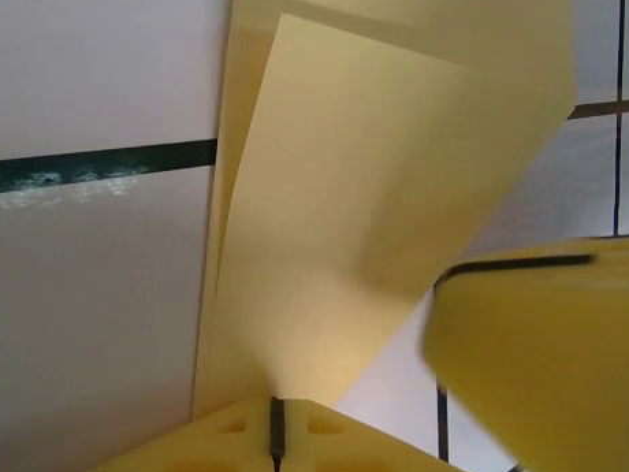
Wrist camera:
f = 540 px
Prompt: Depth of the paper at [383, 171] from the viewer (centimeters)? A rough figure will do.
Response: About 11 centimeters.

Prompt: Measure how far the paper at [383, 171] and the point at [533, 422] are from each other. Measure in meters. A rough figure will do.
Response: About 0.05 meters, straight-line.

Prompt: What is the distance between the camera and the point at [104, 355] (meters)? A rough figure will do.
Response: Somewhere near 0.07 meters.

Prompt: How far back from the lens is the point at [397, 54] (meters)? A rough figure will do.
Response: Estimated at 0.11 meters.

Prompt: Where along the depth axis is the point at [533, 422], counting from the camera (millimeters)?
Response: The point at [533, 422] sits about 71 millimeters away.

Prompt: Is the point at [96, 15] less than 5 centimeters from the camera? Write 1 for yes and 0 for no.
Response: 0

